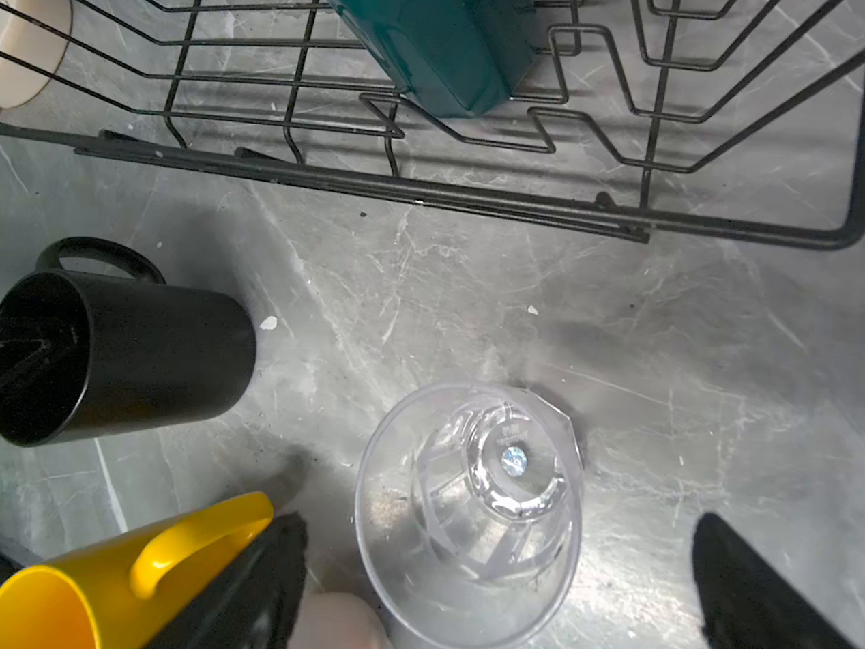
In the camera's view, shifting the gripper which way, right or left, would widen the sideways gap to the glossy yellow mug at <46, 623>?
Answer:
right
Scrolling through this picture from its lower end, which of the glossy yellow mug at <46, 623> or the black mug at <159, 362> do you come across first?
Answer:
the glossy yellow mug
